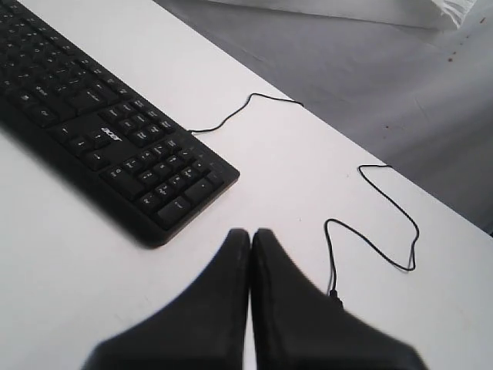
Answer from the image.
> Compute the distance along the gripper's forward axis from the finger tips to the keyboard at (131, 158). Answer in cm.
Approximately 23.2 centimeters
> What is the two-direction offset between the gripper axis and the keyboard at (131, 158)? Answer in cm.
Left 10.4 centimeters / down 3.9 centimeters
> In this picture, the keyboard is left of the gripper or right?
Left
